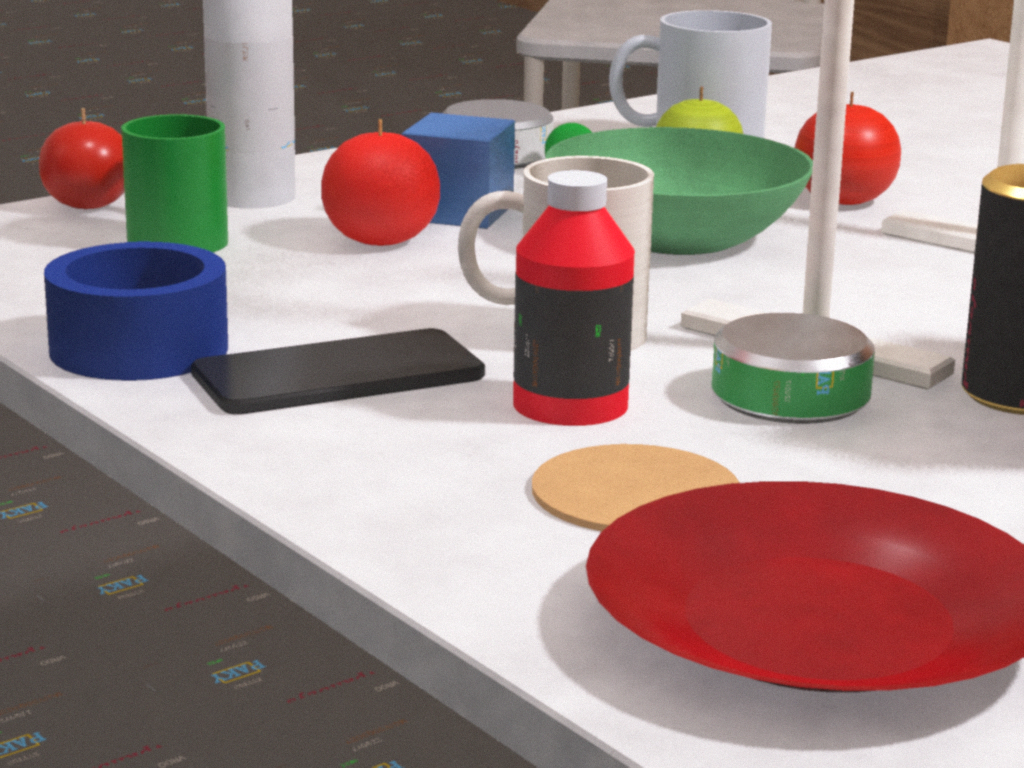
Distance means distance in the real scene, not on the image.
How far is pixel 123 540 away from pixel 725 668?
1.778 m

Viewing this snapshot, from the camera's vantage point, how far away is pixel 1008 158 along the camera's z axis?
4.436 ft

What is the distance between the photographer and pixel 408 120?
4.458 meters

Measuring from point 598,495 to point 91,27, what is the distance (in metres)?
4.568

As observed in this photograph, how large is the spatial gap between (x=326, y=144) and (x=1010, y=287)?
128.42 inches

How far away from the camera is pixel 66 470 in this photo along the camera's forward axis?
2.678 metres

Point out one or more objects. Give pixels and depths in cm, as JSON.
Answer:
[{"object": "bowl", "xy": [704, 174], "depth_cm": 145.5}, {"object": "bottle", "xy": [573, 308], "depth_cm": 105.9}]

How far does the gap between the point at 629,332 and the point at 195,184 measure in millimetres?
368

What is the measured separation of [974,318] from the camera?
111.2 cm

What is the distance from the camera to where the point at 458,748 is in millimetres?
2056

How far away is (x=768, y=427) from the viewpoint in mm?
1086

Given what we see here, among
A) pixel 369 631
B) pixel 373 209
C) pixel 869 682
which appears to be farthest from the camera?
pixel 373 209

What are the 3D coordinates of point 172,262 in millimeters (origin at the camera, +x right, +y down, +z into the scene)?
(-194, -69, 1196)

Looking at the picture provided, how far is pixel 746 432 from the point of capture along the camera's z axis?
107.9 centimetres

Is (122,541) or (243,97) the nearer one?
(243,97)

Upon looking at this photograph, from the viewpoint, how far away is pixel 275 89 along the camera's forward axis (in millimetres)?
1424

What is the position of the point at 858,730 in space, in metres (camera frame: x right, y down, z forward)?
(0.132, 0.132, 0.798)

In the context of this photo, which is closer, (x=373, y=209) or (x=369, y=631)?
(x=369, y=631)
